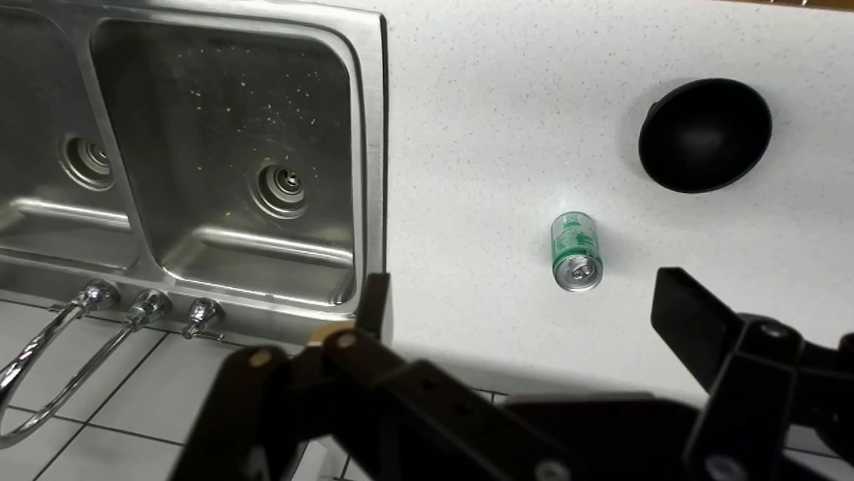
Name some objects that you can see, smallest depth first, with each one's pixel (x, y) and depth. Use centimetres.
black bowl: [704, 135]; 54.2 cm
green soda can: [578, 266]; 55.9 cm
stainless steel sink: [231, 153]; 83.6 cm
chrome faucet: [203, 312]; 84.5 cm
chrome faucet: [151, 304]; 86.5 cm

